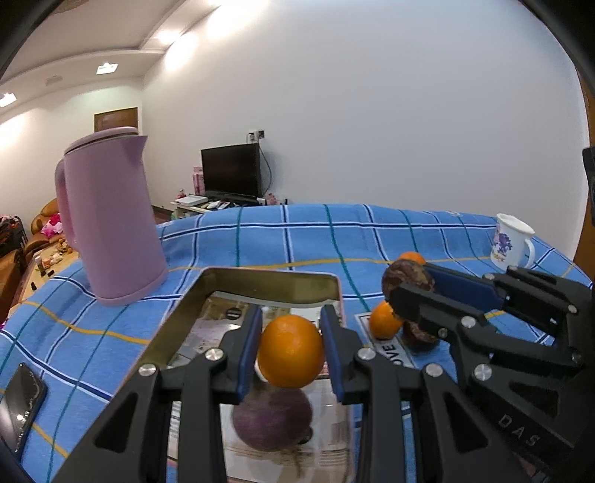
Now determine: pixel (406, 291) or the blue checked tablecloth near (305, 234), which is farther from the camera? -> The blue checked tablecloth near (305, 234)
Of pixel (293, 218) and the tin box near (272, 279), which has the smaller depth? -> The tin box near (272, 279)
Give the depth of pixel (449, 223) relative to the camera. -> 387 millimetres
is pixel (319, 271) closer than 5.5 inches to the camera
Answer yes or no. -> No
